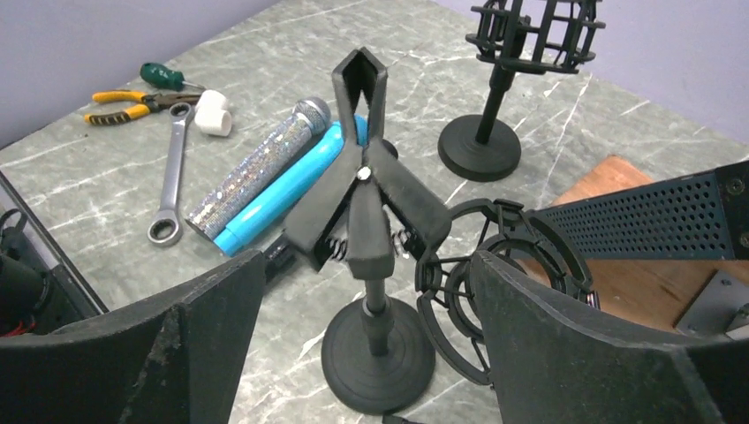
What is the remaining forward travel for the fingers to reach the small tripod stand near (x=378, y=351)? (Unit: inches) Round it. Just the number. 2
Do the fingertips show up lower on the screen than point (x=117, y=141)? yes
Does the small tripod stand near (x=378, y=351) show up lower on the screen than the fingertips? yes
